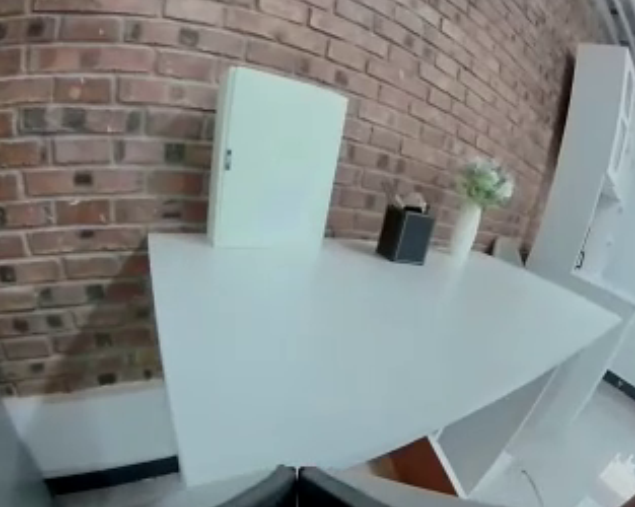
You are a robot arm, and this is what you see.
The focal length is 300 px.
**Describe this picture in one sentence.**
A white desk stands against a brick wall, with a pale upright box-like object, a black holder and a vase of flowers along its back edge.

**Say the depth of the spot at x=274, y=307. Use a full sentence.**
The spot at x=274, y=307 lies at roughly 34.7 cm from the camera.

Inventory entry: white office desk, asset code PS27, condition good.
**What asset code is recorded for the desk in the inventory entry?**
The asset code is PS27.

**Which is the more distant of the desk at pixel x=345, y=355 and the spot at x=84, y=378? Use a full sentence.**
Of the desk at pixel x=345, y=355 and the spot at x=84, y=378, the more distant from the viewpoint is the spot at x=84, y=378.

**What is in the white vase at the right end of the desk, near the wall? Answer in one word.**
Flowers

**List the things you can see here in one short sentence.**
There is a white desk, a brick wall, a pale upright box-like object, a black holder, a vase of flowers and a white cabinet.

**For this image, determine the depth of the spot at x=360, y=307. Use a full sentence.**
The camera depth at the spot at x=360, y=307 is 39.6 cm.

